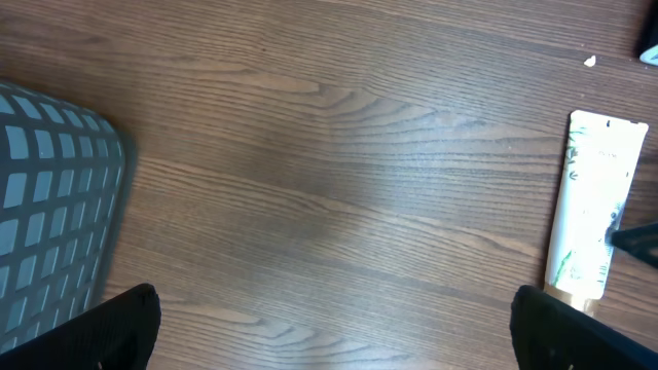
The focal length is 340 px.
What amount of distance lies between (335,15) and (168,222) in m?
0.31

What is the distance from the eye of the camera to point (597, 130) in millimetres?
355

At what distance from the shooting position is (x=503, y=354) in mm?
389

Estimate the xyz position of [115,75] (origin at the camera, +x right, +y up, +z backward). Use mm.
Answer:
(-254, 130, -389)

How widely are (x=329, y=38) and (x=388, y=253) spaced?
251 millimetres

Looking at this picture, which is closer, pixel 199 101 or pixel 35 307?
pixel 35 307

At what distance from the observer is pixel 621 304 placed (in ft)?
1.23

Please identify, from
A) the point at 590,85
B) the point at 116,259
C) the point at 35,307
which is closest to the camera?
the point at 35,307

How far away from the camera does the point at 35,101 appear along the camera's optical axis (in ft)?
0.88

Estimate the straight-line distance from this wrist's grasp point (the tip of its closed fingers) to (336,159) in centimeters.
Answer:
29.2

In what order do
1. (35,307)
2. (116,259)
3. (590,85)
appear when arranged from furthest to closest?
(116,259)
(590,85)
(35,307)

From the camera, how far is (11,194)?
0.23 meters

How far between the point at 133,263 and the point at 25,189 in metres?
0.20

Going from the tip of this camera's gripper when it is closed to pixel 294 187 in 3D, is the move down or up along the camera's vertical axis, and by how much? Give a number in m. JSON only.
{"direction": "up", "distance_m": 0.032}

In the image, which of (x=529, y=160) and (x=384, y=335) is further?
(x=384, y=335)

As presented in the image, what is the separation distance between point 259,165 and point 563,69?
349 mm

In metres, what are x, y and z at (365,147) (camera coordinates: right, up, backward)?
(0.038, 0.044, -0.377)

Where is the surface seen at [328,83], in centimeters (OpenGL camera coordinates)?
(-0.3, 11.5, -37.3)

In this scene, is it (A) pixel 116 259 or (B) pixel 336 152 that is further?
(A) pixel 116 259

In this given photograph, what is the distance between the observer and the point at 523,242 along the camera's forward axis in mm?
375

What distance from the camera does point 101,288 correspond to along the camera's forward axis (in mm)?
413

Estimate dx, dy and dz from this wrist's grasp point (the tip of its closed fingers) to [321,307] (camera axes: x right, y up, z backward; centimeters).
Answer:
(-1.1, -11.2, -30.4)

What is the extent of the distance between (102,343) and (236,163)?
0.33m

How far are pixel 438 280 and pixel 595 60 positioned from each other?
11.47 inches

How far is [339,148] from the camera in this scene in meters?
0.38

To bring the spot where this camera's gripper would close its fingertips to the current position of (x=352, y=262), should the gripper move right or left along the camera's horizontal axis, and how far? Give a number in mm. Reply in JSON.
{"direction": "right", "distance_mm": 25}

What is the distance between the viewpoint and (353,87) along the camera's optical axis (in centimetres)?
37.1
